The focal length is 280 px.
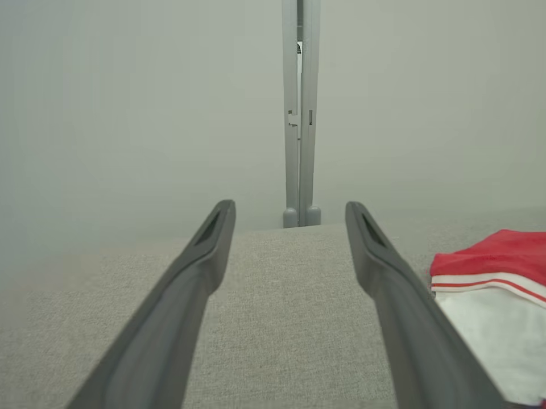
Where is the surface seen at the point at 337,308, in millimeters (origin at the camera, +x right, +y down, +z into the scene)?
(65, 105, 280)

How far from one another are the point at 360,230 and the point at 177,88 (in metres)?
0.611

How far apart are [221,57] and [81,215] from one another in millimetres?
503

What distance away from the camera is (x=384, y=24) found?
0.586 m

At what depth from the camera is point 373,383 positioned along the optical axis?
21.4cm

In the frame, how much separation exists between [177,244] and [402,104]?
61.3 cm

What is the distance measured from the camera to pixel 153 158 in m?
0.648

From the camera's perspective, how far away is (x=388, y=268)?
2.90 inches

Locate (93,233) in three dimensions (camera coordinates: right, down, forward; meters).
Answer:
(-0.451, 0.072, 0.707)

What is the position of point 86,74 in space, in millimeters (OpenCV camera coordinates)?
(-378, -265, 554)

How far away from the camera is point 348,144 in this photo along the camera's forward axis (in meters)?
0.699

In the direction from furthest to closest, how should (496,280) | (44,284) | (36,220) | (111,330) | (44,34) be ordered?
(36,220) > (44,34) > (44,284) > (111,330) > (496,280)

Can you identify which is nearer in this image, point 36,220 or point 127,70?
point 127,70

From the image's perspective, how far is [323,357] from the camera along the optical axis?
23.5 cm

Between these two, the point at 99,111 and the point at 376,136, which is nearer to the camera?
the point at 99,111

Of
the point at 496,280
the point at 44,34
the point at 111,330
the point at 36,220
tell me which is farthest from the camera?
the point at 36,220

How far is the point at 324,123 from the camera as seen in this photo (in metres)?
0.669

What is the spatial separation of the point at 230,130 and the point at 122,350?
0.627 metres

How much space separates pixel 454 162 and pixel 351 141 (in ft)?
1.076

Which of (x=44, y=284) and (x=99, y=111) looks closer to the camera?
(x=44, y=284)

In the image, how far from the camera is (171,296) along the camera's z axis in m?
0.068

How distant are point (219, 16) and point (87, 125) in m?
0.362

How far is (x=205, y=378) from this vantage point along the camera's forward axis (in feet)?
0.739
